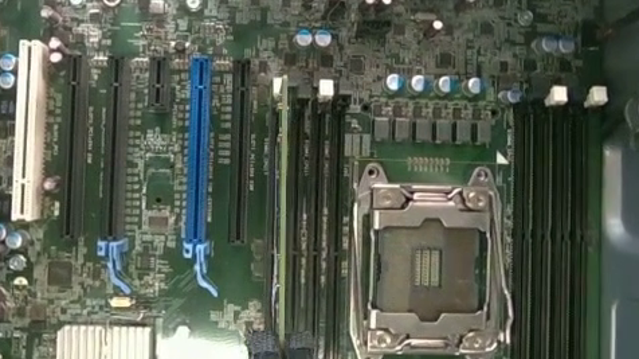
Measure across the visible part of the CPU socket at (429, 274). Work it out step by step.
Real span ≈ 8.3 cm
Edge pixels: (429, 352), (431, 184)
Span in pixels = √((431 - 429)² + (352 - 184)²) = 168 px
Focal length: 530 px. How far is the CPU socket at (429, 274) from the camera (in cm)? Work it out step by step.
Depth = focal length × real span / span in pixels = 530 × 8.3 / 168 = 26.2 cm
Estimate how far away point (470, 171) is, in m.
0.268
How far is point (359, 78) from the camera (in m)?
0.268
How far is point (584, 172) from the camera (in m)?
0.265
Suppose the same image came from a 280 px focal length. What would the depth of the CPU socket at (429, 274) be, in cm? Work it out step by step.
Depth = focal length × real span / span in pixels = 280 × 8.3 / 168 = 13.8 cm
